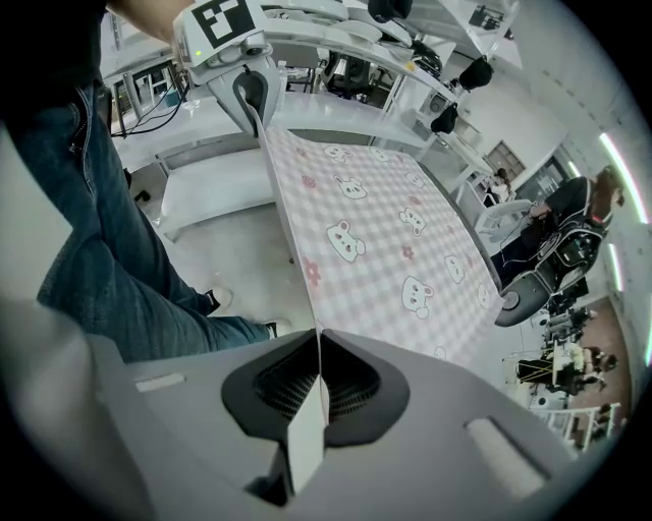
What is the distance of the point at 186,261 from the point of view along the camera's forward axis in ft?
2.586

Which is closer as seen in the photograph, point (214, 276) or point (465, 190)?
point (214, 276)

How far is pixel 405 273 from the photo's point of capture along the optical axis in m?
0.237

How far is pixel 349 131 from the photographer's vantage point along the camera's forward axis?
0.665m

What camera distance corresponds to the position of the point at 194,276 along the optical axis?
77.0 cm

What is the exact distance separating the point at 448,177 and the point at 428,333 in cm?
316.7

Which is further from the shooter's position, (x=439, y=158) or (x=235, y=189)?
(x=439, y=158)

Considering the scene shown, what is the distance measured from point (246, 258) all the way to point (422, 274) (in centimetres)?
92.2

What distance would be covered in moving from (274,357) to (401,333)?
186mm

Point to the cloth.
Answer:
(377, 233)

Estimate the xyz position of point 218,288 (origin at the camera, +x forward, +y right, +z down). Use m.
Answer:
(0.748, -0.601, 0.183)

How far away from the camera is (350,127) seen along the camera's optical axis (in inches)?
25.25

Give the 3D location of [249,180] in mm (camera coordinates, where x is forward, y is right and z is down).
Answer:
(928, -528, -514)

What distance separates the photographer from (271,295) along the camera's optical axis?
0.836 m

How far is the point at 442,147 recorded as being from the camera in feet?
6.889

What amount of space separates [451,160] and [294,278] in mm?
3520

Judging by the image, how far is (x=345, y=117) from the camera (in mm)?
676

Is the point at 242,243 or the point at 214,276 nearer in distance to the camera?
the point at 214,276
